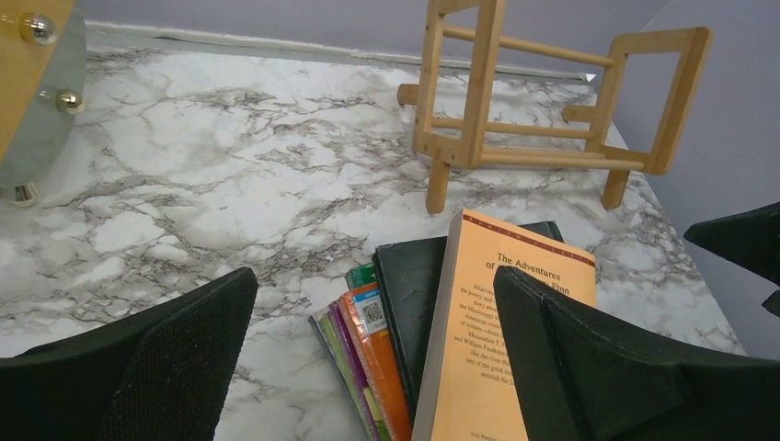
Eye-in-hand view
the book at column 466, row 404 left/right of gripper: right
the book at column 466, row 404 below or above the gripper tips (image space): below
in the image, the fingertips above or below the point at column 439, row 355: above
